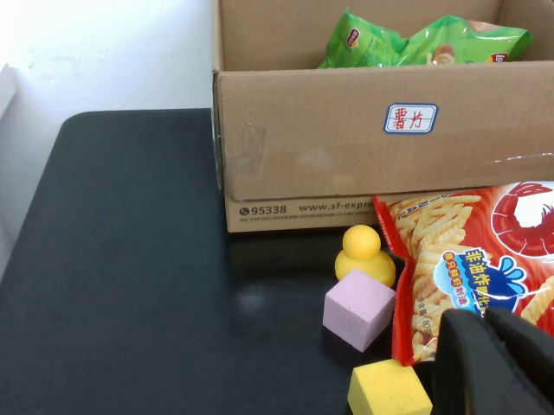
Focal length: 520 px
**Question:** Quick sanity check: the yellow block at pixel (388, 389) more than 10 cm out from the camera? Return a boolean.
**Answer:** true

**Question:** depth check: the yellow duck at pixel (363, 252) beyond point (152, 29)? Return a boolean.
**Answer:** false

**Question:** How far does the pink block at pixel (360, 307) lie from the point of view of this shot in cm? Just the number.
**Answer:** 36.4

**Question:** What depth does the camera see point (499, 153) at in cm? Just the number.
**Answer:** 42.9

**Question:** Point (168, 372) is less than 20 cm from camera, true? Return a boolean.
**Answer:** false

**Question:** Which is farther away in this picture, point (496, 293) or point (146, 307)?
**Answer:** point (146, 307)

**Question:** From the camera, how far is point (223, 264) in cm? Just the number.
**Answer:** 44.2

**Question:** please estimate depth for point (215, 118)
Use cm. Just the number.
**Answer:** 39.2

